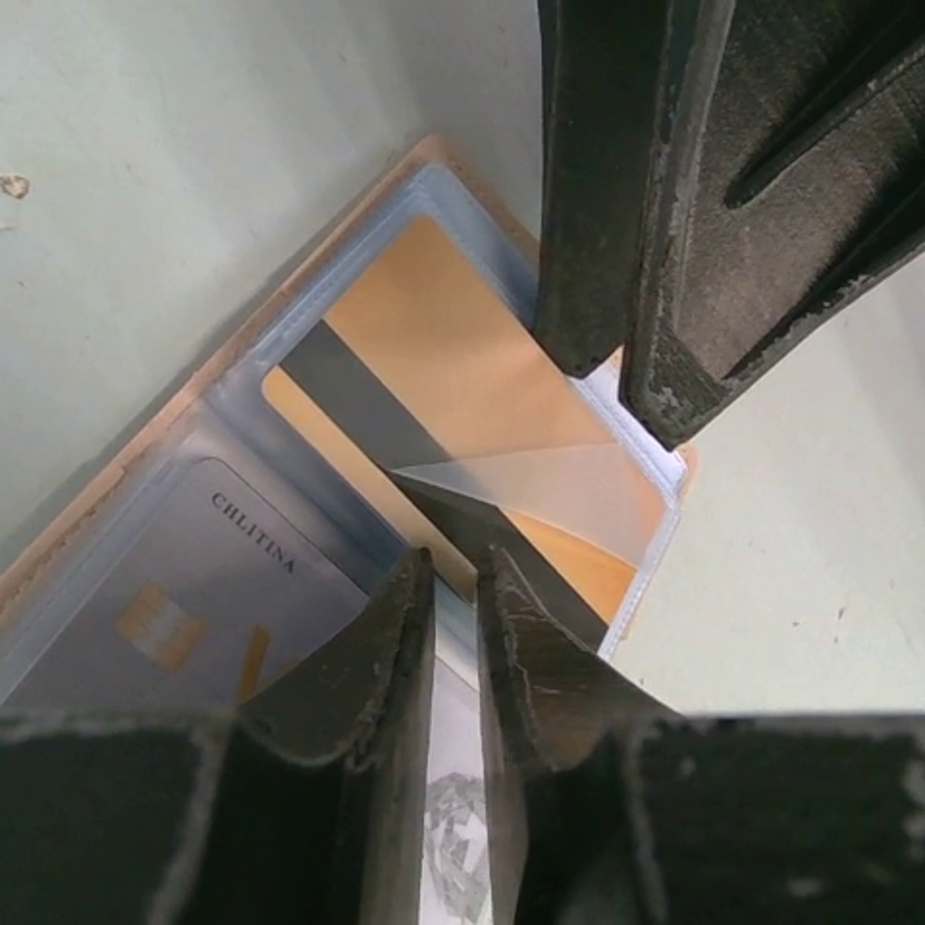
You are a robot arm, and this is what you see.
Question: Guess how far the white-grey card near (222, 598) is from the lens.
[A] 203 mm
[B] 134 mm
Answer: [B]

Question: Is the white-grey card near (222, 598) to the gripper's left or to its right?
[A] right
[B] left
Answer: [B]

